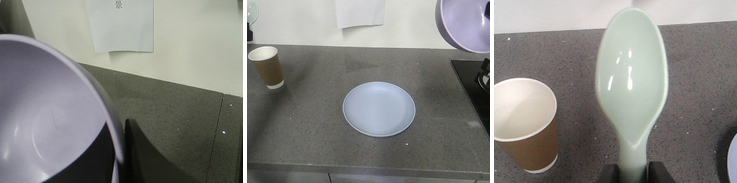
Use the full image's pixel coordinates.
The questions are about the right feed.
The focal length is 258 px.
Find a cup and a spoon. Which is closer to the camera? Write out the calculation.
Cup: at (519, 124), depth ≈ 35.0 cm
Spoon: at (631, 89), depth ≈ 12.1 cm
Depths: 12.1 < 35.0
Answer: spoon
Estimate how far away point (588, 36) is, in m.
0.57
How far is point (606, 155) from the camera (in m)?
0.42
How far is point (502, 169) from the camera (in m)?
0.39
